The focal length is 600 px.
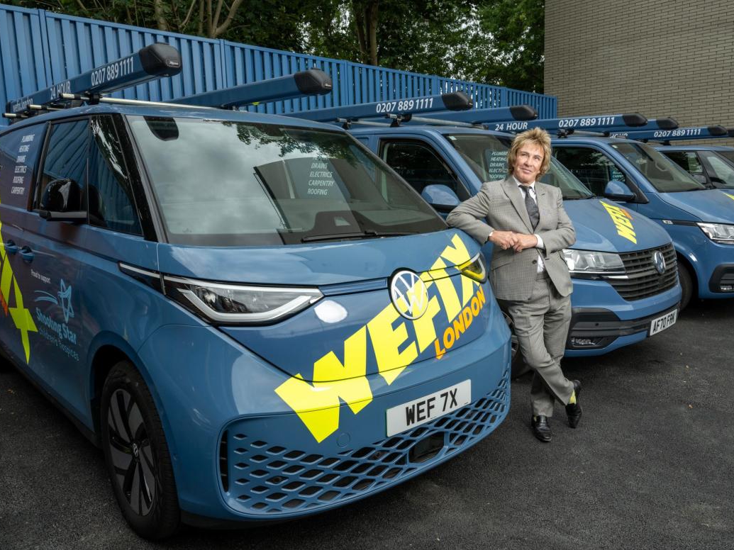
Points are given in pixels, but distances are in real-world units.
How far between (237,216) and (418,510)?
1.52 meters

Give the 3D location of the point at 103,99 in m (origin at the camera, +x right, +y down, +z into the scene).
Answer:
(-1.69, -1.13, 3.94)

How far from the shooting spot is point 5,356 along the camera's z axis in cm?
418

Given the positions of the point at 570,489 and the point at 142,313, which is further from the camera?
the point at 570,489

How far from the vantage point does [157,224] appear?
92.4 inches

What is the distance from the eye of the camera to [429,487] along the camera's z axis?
2.89 m

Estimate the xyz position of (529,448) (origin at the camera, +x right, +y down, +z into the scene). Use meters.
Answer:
(0.91, 0.97, 3.30)

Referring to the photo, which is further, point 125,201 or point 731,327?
point 731,327

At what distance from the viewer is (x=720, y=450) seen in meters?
3.23

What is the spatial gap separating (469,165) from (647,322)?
173cm

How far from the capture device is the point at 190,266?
2.16 meters

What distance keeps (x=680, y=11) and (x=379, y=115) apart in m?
11.5

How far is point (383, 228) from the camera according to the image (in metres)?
2.81

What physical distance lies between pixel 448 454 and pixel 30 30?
654cm

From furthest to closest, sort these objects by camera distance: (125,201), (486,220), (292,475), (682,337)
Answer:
1. (682,337)
2. (486,220)
3. (125,201)
4. (292,475)

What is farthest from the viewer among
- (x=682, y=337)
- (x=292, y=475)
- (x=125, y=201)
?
(x=682, y=337)

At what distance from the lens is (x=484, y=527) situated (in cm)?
255

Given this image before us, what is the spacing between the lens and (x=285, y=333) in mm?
2100

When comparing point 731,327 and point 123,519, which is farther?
point 731,327

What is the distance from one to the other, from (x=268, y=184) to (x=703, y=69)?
13.7 m

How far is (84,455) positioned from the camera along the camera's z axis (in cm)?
329

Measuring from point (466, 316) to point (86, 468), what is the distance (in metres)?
2.12

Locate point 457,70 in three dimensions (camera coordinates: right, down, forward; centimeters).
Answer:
(485, -1090, 3169)
